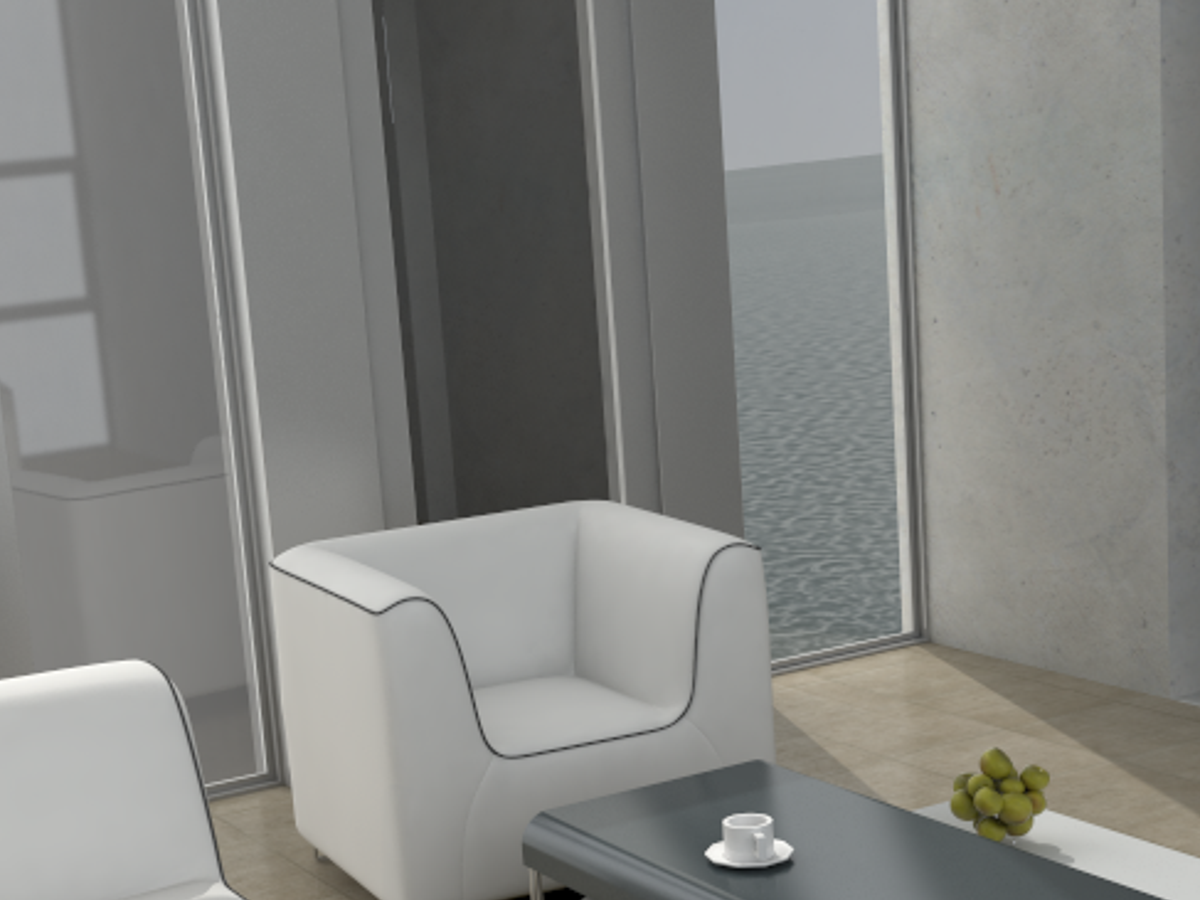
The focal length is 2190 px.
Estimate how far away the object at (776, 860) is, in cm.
336.1
